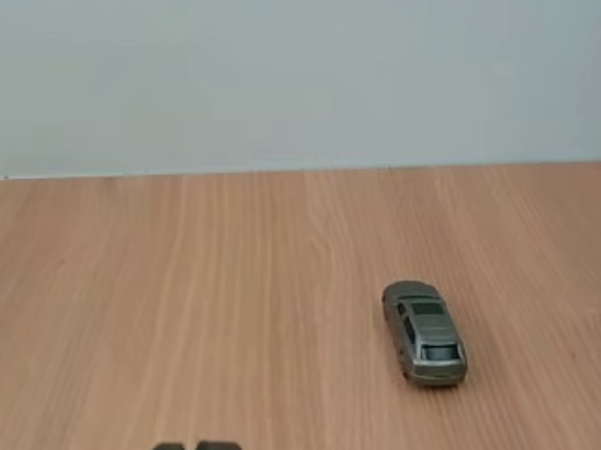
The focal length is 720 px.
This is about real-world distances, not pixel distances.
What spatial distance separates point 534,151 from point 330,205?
152 millimetres

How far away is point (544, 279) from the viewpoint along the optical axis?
380 mm

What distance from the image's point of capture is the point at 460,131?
1.597ft

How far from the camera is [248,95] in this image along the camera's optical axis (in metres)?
0.468

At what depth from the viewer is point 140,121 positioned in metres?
0.474

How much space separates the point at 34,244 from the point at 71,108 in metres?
0.101

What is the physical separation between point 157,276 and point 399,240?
0.137 meters

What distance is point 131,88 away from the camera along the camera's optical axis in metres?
0.462

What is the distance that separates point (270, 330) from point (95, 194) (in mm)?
183

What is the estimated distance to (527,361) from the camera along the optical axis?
32.6 centimetres

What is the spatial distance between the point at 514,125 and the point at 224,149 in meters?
0.193

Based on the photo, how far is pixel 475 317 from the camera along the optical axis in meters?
0.354

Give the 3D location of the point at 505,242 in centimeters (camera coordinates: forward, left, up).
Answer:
(41.1, -11.5, -1.0)

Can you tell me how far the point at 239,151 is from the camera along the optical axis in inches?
19.20

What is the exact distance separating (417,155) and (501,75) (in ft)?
0.239

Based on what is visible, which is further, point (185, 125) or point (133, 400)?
point (185, 125)

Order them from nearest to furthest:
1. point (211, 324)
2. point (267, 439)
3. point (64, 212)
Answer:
1. point (267, 439)
2. point (211, 324)
3. point (64, 212)

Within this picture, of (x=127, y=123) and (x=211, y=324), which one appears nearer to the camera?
(x=211, y=324)

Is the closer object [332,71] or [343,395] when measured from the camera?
[343,395]

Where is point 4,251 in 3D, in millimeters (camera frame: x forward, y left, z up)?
(408, 170, -15)

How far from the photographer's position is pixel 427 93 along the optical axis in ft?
1.550

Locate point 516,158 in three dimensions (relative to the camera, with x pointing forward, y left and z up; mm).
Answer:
(499, -146, 44)

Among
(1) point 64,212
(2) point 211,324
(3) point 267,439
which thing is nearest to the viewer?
(3) point 267,439
